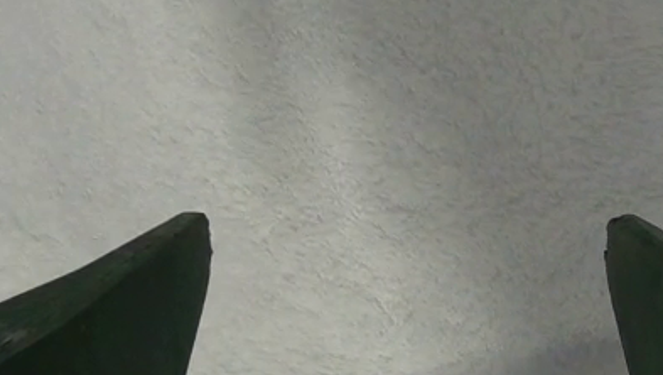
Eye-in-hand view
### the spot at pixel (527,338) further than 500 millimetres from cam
No.

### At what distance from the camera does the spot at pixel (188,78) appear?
Depth: 226 millimetres.

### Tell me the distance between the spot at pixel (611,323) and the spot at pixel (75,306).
About 169 millimetres apart.

